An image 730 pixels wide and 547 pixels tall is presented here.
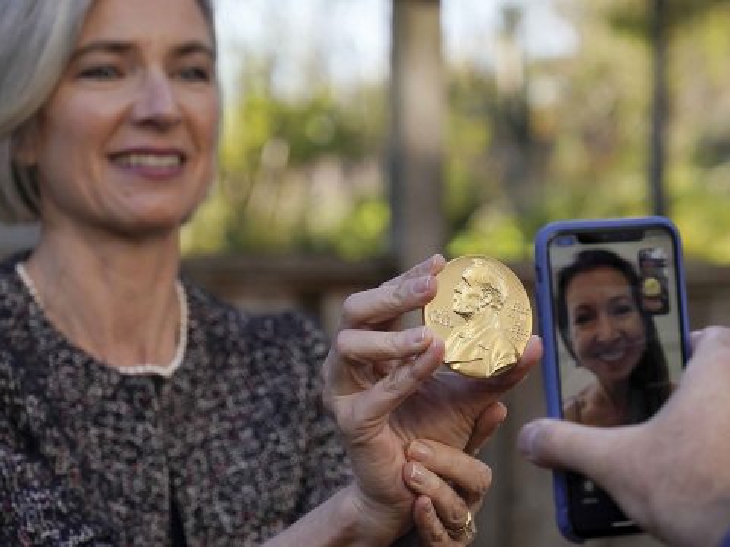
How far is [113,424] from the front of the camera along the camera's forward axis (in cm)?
232

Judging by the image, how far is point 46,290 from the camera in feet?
7.90

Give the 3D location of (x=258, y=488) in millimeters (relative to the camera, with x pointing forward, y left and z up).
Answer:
(2336, 163, -329)

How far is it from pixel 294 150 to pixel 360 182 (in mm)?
218

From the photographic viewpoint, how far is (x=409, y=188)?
3.77 metres

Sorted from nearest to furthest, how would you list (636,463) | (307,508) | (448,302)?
(636,463)
(448,302)
(307,508)

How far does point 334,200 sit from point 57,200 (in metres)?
1.82

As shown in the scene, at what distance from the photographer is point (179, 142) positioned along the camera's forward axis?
2475 mm

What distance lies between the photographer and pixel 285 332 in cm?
259

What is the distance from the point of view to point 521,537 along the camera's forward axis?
4.08 metres

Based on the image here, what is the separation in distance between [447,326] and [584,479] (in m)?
0.23

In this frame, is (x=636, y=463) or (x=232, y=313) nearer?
(x=636, y=463)

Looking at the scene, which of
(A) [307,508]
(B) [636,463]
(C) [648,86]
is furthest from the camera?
(C) [648,86]

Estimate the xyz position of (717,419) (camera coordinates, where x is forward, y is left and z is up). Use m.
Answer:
(1.28, -0.30, -0.12)

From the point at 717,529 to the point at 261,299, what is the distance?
2518 millimetres

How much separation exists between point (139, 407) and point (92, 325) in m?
0.17

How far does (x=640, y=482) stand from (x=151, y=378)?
1242 millimetres

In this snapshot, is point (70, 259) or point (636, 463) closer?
point (636, 463)

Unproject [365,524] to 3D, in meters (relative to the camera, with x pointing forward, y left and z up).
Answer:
(1.83, 0.00, -0.30)

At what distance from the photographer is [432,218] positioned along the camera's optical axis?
3773 millimetres

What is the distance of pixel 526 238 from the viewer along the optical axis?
460 centimetres

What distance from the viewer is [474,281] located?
5.40ft
